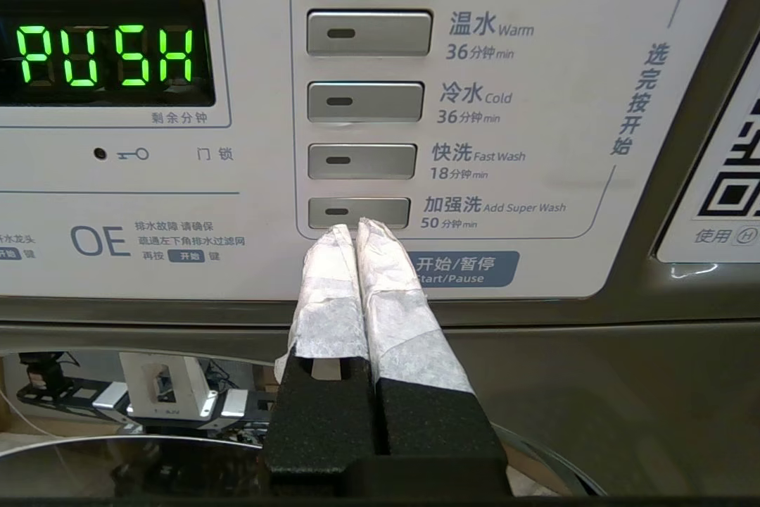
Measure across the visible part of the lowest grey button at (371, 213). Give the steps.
Real span ≈ 3.0 cm
Endpoints: (309, 213), (408, 213)
Apparent span = 408 - 309 = 99 px
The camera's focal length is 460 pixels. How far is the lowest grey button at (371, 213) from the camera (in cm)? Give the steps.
Distance from the camera = focal length × real span / apparent span = 460 × 3.0 / 99 = 13.9 cm
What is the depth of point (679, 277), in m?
0.159
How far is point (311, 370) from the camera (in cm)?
8.3
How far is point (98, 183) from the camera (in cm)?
13.3
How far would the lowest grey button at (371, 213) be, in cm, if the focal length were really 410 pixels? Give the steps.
Distance from the camera = focal length × real span / apparent span = 410 × 3.0 / 99 = 12.4 cm
